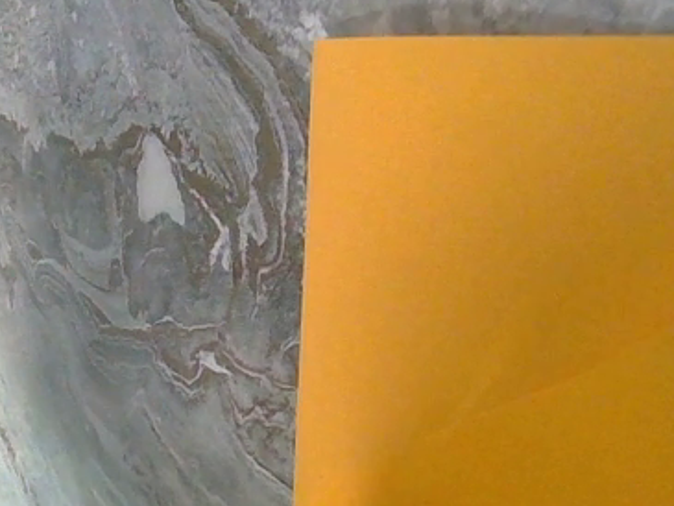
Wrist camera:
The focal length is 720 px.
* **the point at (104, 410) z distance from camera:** 18.5cm.
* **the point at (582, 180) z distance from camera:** 6.5cm.
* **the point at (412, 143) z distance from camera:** 8.0cm.
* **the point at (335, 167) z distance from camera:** 9.1cm.
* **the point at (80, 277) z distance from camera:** 18.7cm.
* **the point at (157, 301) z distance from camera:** 15.0cm.
